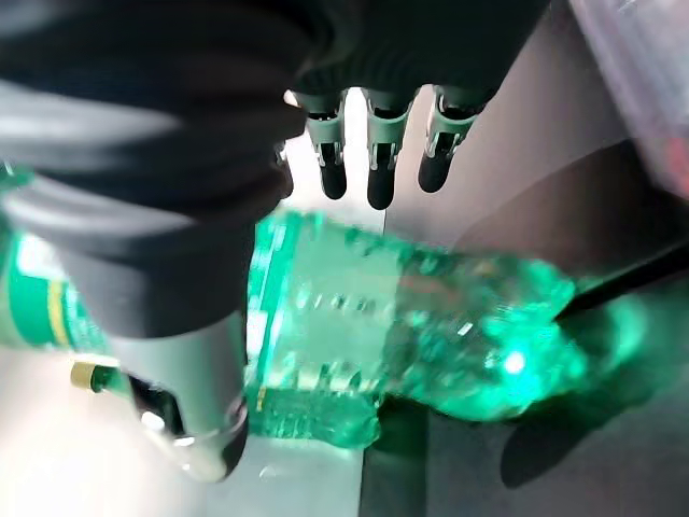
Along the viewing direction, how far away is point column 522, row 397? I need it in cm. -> 12.3
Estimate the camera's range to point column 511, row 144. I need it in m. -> 0.193
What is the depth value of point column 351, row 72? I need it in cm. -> 7.8
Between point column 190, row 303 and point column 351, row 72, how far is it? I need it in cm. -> 6.2
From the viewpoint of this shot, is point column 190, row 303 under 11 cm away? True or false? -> true
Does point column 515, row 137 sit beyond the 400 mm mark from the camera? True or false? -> false
